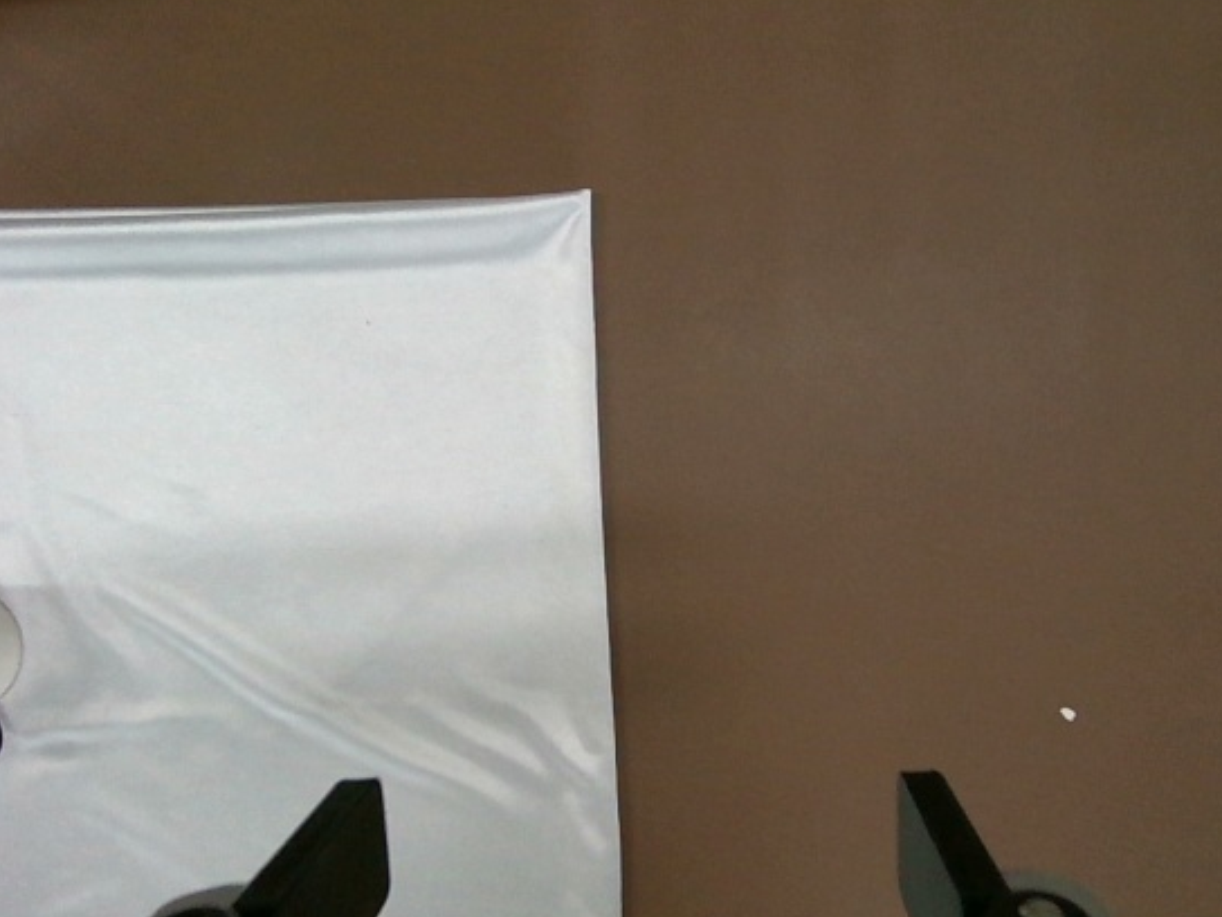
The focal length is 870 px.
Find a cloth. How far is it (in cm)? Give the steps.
Location: (290, 446)
Endpoints: (1, 600), (605, 600)
Size in the image = 605 - 1 = 604 px
Actual size ≈ 40.8 cm
Distance from the camera = focal length · actual size / size in the image = 870 · 40.8 / 604 = 58.8 cm
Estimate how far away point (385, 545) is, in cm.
57.1
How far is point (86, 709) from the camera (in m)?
0.582
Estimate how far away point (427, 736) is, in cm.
57.7
